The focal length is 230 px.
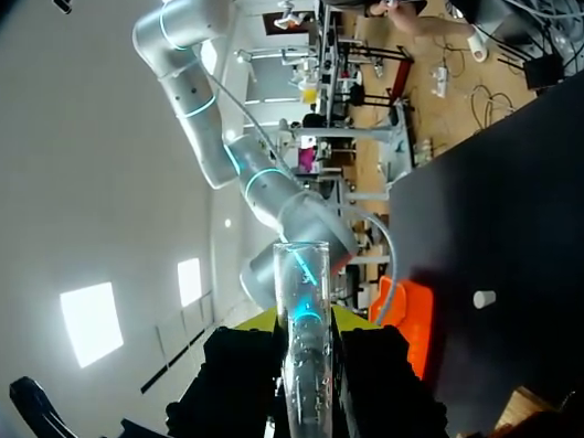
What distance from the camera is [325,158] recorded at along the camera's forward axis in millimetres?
4704

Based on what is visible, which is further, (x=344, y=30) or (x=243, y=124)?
(x=243, y=124)

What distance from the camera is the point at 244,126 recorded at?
18.513 feet

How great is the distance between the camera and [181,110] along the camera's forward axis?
42.7 cm

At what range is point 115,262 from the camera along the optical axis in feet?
5.38

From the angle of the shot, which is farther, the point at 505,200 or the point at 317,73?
the point at 317,73

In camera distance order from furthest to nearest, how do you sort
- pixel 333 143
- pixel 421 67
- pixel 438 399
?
pixel 333 143 > pixel 421 67 > pixel 438 399

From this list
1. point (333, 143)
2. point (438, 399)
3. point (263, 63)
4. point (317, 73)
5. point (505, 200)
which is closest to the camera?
point (505, 200)

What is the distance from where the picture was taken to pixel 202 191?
3.61 meters

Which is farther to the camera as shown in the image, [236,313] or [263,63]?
[263,63]

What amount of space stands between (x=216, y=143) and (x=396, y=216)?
49.1cm

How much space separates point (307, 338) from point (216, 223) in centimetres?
410.1

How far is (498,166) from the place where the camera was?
200mm

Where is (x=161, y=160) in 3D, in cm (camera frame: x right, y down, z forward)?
(-155.8, -69.4, 242.9)

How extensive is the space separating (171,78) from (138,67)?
2.28 m

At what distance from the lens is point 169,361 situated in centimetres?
215.1

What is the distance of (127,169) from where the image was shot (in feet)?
5.99

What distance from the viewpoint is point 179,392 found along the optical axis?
2129 mm

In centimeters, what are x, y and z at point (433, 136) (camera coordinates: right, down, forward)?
(108.7, -64.9, 150.0)

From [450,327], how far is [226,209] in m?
4.48

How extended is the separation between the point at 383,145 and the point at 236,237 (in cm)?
368.5

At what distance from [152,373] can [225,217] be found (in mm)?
3133

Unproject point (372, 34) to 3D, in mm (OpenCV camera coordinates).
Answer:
(1097, -2626, 2414)
